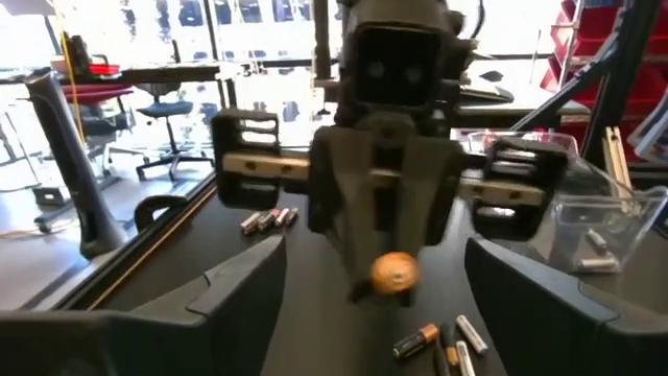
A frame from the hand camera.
The spot at (482, 350) is farther from the camera than the spot at (227, 191) by 11.7cm.
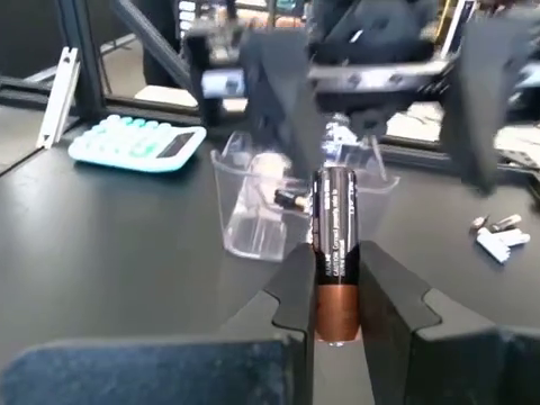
The spot at (435, 266) is farther from the camera than the spot at (464, 366) by 34.1cm.
